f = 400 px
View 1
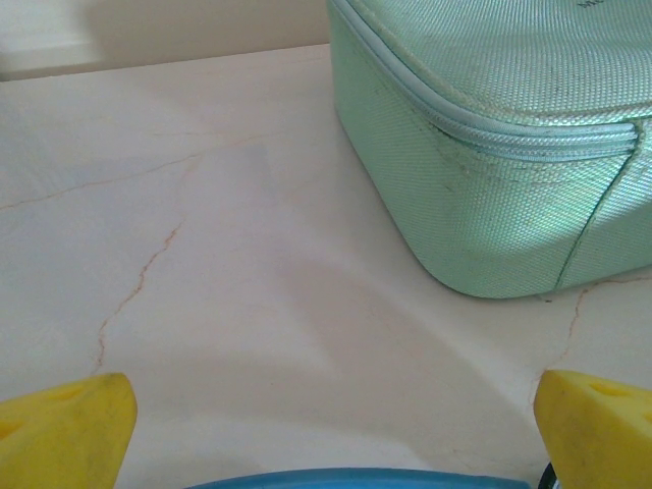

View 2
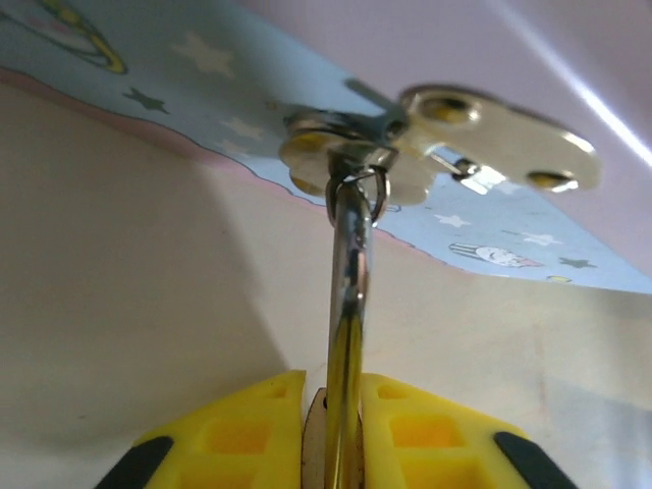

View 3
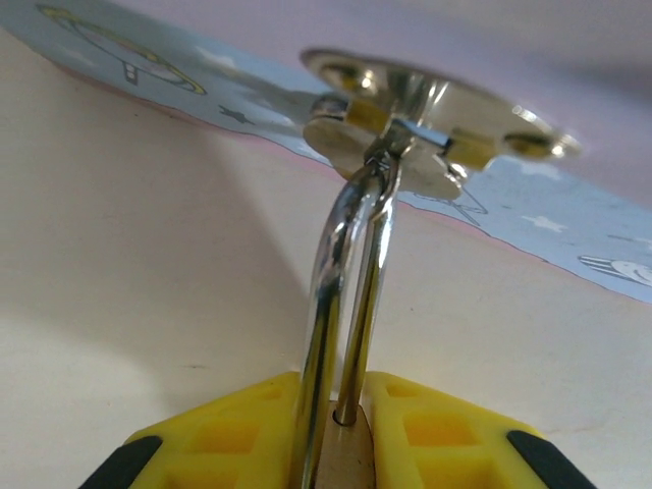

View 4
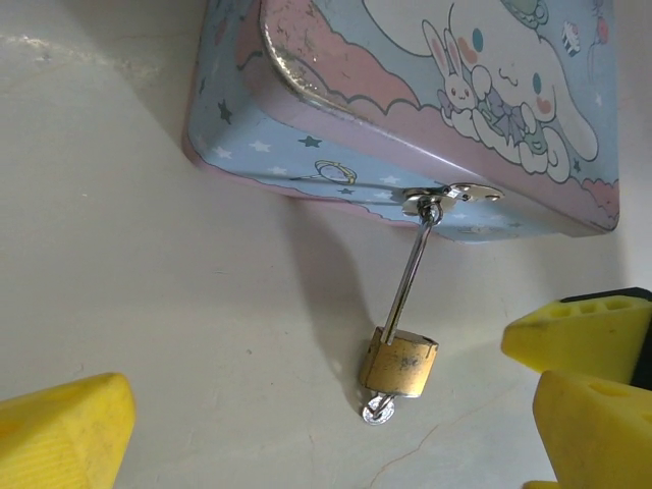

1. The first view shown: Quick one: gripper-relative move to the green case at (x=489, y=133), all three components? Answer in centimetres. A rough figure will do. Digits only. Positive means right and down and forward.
+5, -5, +6
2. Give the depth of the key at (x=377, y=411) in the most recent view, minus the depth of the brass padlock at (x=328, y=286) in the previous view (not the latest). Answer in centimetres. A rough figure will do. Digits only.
12
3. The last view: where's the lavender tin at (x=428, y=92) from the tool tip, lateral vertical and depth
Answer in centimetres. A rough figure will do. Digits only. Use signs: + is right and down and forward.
+3, -6, +5
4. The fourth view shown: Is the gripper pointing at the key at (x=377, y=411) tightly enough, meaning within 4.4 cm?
No
